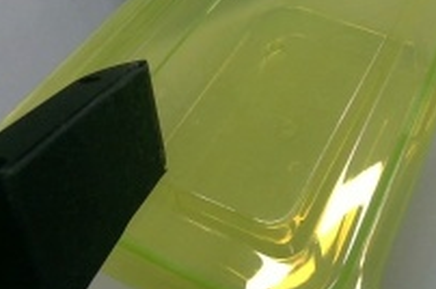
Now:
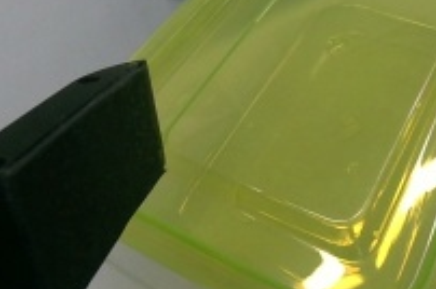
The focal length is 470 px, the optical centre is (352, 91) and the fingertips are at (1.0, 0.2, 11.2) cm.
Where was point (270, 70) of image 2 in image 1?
[213, 71]
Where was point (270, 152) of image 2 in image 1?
[212, 154]
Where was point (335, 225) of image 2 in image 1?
[267, 225]
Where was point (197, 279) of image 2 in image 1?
[136, 284]
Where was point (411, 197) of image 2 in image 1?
[339, 196]
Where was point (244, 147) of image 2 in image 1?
[186, 149]
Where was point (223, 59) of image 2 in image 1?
[165, 58]
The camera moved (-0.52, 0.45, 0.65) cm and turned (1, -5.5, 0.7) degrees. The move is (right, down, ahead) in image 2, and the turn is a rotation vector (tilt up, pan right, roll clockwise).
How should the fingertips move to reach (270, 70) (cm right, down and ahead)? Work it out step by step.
Same point in image 1: (213, 71)
Lens distortion: small
Corrected for the turn = (213, 71) rotated by (-1, 5.5, -0.7) degrees = (261, 81)
Shift in y = 81 − 70 = 11 px
Pixels from centre = 81 − 91 = -10 px
Depth = (focal length × move down − pixels from centre × move ahead) ÷ shift = (470 × 0.45 − (-10) × 0.65) ÷ 11 = (211.5 − (-6.5)) ÷ 11 = 218 ÷ 11 = 19.8 cm
Right of the camera = (x − centre x) × depth ÷ focal length = (270 − 352) × 19.8 ÷ 470 = -3.5 cm
Down from the camera = (y − centre y) × depth ÷ focal length = (70 − 91) × 19.8 ÷ 470 = -0.9 cm
From the fingertips = (right, down, depth) − fingertips = (-3.5, -0.9, 19.8) − (1.0, 0.2, 11.2) = (-4.5, -1.1, 8.6) cm
Is that point where the fingertips would close? no
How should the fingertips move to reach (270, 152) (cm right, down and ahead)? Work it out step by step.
Same point in image 1: (212, 154)
Lens distortion: small
Corrected for the turn = (212, 154) rotated by (-1, 5.5, -0.7) degrees = (260, 162)
Shift in x = 260 − 270 = -10 px
Pixels from centre = 260 − 352 = -92 px
Depth = (focal length × move right − pixels from centre × move ahead) ÷ shift = (470 × (-0.52) − (-92) × 0.65) ÷ (-10) = (-244.4 − (-59.8)) ÷ (-10) = -184.6 ÷ (-10) = 18.5 cm
Right of the camera = (x − centre x) × depth ÷ focal length = (270 − 352) × 18.5 ÷ 470 = -3.2 cm
Down from the camera = (y − centre y) × depth ÷ focal length = (152 − 91) × 18.5 ÷ 470 = 2.4 cm
From the fingertips = (right, down, depth) − fingertips = (-3.2, 2.4, 18.5) − (1.0, 0.2, 11.2) = (-4.2, 2.2, 7.3) cm
Is that point where the fingertips would close? no
